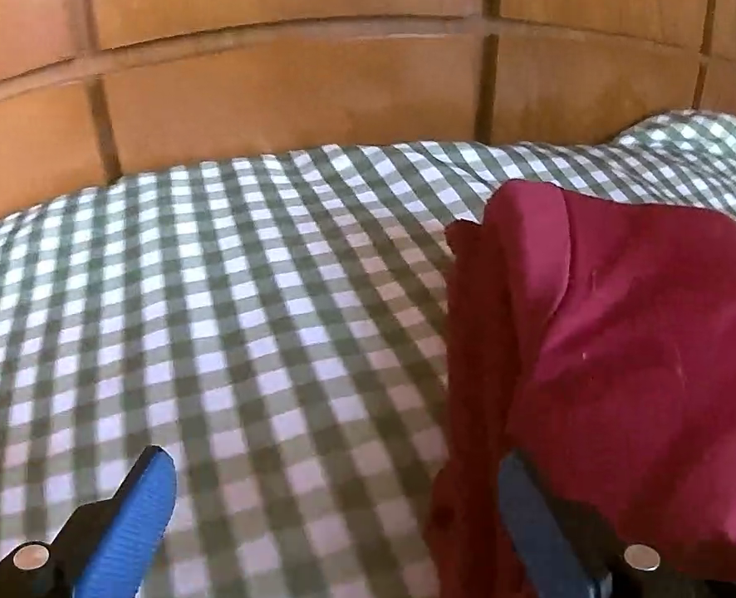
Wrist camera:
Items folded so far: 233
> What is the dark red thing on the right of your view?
It looks like a folded piece of clothing.
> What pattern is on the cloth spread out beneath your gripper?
Green and white checks
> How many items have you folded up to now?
233 items
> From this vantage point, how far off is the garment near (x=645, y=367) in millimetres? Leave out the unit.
174
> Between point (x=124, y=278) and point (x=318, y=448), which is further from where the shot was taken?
point (x=124, y=278)
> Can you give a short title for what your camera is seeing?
Gripper poised over soft fabrics
